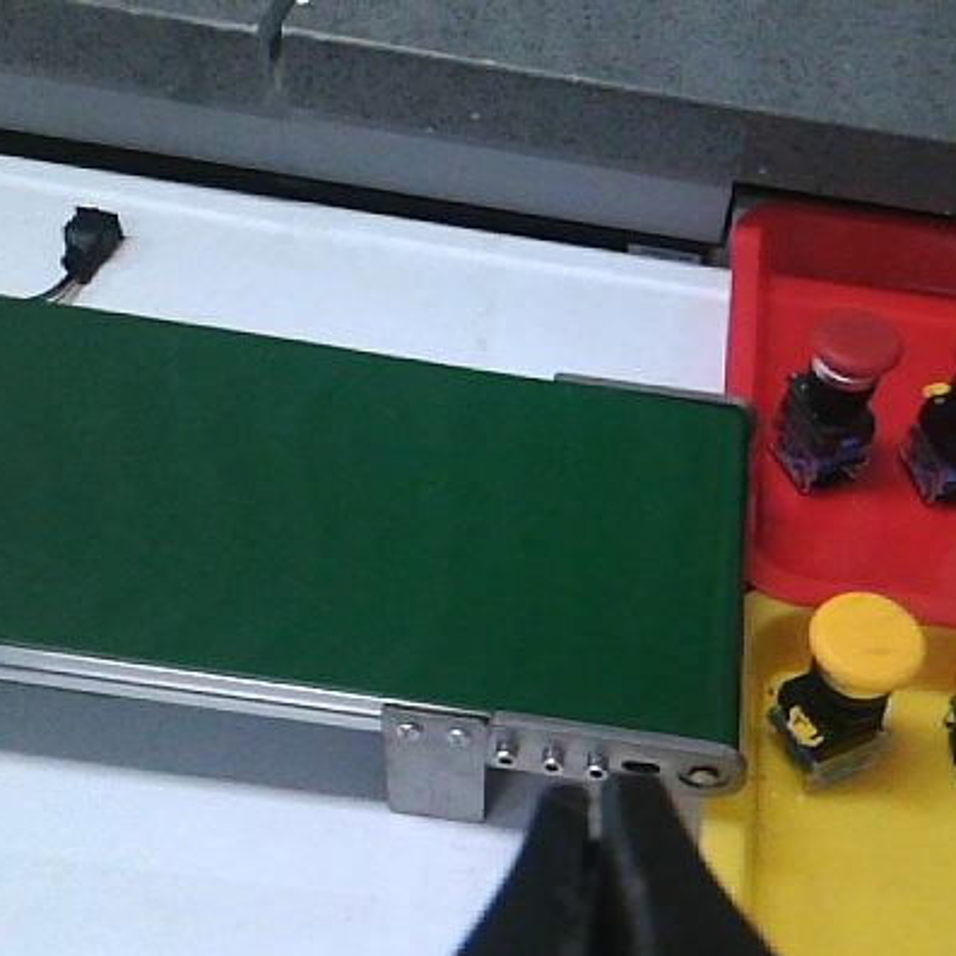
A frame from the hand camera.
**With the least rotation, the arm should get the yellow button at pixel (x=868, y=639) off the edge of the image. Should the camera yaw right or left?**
left

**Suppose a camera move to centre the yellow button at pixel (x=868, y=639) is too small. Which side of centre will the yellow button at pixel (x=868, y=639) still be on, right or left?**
right

